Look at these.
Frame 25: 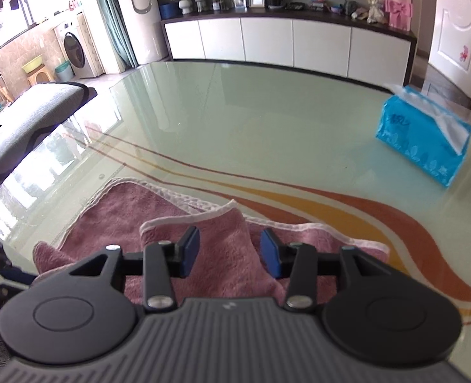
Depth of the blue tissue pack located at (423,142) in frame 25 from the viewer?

approximately 0.219 m

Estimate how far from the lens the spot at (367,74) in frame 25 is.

approximately 1.180 m

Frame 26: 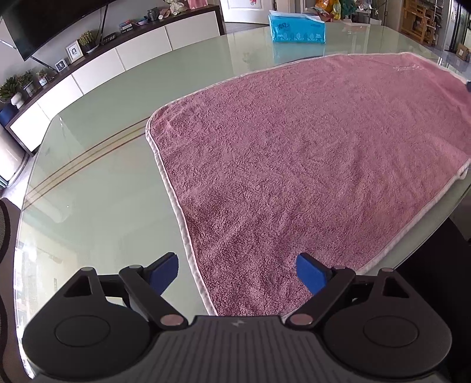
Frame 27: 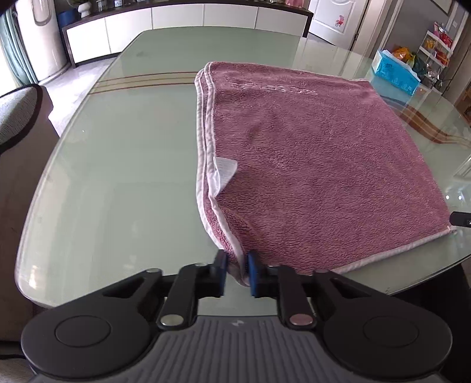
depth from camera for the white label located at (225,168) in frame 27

approximately 0.193 m

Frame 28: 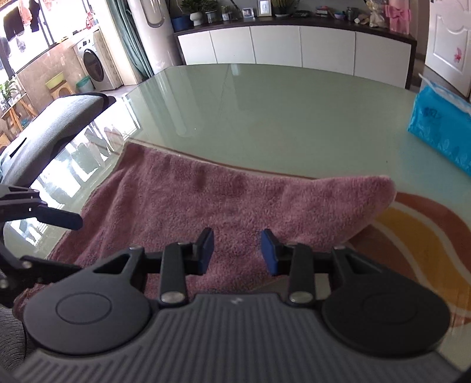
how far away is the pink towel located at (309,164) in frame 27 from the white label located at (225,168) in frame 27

approximately 0.090 m

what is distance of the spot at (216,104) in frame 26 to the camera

approximately 0.283 m

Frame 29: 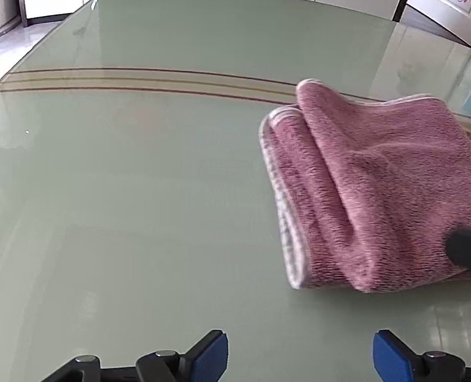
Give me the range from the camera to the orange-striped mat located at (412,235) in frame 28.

approximately 0.151 m

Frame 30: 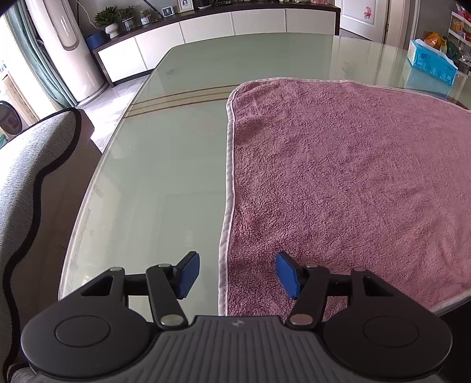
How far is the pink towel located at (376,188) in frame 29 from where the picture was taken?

approximately 0.208 m

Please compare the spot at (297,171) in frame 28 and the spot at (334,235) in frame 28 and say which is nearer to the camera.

the spot at (334,235) in frame 28

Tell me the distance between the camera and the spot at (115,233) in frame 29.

approximately 0.226 m

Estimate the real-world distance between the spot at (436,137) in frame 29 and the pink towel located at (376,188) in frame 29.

approximately 0.106 m

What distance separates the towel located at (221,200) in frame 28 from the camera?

approximately 0.214 m

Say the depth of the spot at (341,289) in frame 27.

approximately 0.080 m

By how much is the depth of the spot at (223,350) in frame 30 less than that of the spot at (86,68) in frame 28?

2.173 m

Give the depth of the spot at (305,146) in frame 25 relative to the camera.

approximately 0.298 m

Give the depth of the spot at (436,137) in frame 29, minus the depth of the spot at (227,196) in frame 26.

0.057 m

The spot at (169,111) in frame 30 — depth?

approximately 0.304 m

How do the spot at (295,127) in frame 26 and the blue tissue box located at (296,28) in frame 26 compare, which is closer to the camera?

the spot at (295,127) in frame 26

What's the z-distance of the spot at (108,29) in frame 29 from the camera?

approximately 0.443 m

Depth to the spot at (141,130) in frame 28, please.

approximately 0.356 m

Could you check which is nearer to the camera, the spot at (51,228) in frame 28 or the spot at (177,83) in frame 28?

the spot at (51,228) in frame 28

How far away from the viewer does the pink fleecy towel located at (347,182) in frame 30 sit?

approximately 0.198 m

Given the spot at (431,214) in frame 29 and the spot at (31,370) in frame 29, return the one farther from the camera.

the spot at (431,214) in frame 29

